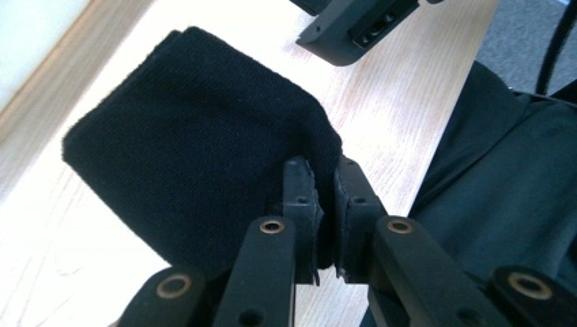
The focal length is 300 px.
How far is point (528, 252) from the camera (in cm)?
17.7
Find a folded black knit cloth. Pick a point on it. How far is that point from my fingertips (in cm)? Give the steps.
Where the fingertips would meet: pixel (313, 183), depth ≈ 11.4 cm
Folded black knit cloth: pixel (198, 143), depth ≈ 9.1 cm
Forward = object depth − fingertip depth = 9.1 − 11.4 = -2.3 cm
Right of the fingertips ≈ -3.8 cm
Down from the fingertips ≈ -1.4 cm
Total distance = √(forward² + right² + down²) = √((-2.3)² + (-3.8)² + (-1.4)²) = 4.7 cm
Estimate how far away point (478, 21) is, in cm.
16.5
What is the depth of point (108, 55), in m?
0.146
